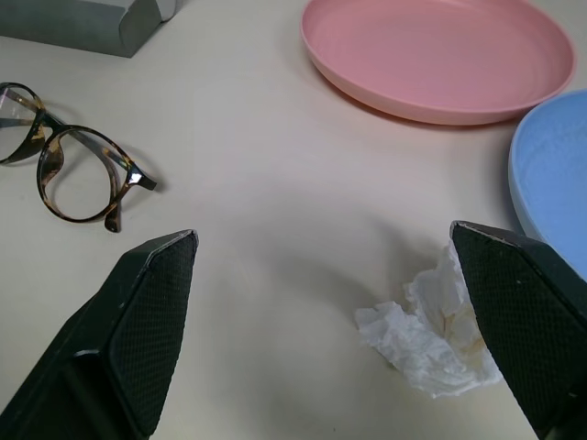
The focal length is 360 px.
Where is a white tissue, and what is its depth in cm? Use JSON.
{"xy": [433, 343], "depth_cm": 13.7}
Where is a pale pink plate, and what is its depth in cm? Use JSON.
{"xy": [437, 61], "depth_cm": 27.4}
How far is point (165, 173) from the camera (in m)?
0.20
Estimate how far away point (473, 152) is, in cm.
21.3
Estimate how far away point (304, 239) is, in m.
0.18
